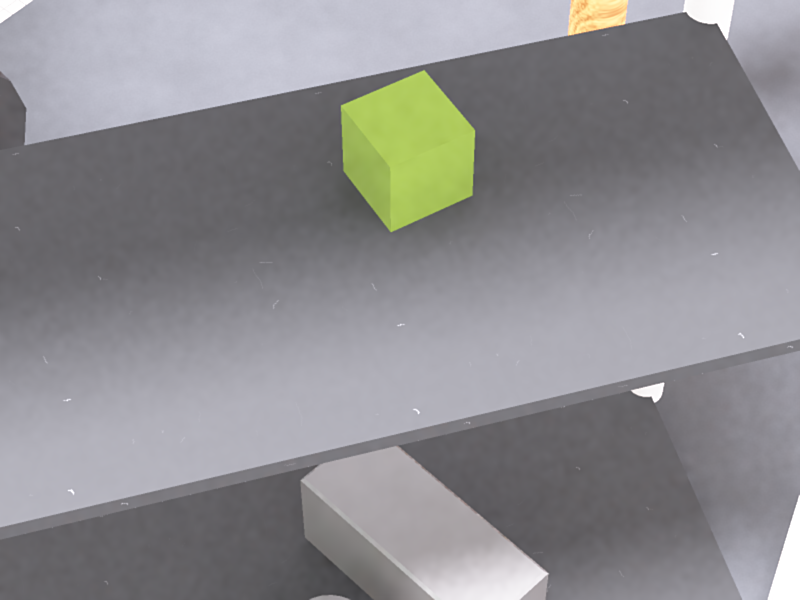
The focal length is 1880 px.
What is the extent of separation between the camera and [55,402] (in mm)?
590

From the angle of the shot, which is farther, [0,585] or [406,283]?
[0,585]

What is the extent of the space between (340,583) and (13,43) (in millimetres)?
391

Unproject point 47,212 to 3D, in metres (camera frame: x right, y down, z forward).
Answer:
(-0.120, -0.030, 0.639)

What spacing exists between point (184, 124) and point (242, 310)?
3.42 inches

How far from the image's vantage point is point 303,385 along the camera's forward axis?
594 mm

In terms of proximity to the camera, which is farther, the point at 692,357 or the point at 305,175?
the point at 305,175

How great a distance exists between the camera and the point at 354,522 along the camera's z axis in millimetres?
783

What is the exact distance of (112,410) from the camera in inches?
23.17

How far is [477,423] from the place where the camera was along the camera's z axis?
591 millimetres

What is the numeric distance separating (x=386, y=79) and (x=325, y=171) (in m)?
0.05

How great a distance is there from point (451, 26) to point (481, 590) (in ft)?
1.28

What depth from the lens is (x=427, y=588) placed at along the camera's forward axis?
0.76 m

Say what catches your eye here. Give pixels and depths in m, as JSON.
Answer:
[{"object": "cube", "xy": [408, 150], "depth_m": 0.612}]

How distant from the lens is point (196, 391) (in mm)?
593

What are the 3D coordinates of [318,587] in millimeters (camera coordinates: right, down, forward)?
(-35, 125, 820)

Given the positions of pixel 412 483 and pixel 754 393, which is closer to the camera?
pixel 412 483

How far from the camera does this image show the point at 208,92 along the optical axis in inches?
39.97
